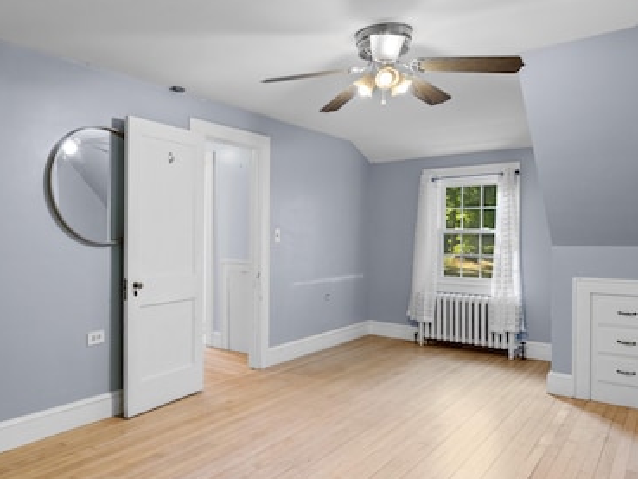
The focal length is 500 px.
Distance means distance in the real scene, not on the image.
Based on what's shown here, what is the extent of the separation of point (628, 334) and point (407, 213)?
2.72 m

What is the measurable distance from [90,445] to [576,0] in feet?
11.8

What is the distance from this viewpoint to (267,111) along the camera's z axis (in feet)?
15.0

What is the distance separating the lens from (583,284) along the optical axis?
4.42 m

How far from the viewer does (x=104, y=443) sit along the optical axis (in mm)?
2923

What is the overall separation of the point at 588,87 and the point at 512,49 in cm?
56

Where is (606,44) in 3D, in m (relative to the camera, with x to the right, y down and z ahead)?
(1.64, -1.15, 3.23)

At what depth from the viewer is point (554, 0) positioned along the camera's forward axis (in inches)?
106

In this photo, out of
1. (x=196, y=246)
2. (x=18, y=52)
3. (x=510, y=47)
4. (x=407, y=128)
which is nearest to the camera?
(x=18, y=52)

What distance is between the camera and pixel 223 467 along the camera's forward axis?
2744 mm

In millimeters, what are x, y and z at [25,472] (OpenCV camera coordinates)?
(-1591, 1264, 2502)

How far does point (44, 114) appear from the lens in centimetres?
291

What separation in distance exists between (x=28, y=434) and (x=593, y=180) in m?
4.22

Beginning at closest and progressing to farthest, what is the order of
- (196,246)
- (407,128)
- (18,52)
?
(18,52) → (196,246) → (407,128)

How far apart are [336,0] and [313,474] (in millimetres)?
2460

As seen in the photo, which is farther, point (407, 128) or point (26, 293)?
point (407, 128)

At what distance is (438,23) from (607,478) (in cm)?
260

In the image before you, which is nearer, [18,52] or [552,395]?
[18,52]

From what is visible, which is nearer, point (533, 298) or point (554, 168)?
point (554, 168)

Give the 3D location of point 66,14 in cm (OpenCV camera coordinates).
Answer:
(-133, -119, 244)

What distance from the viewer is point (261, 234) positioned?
4.76m

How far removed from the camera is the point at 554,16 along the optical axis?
2.87m

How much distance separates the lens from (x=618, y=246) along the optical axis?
432cm
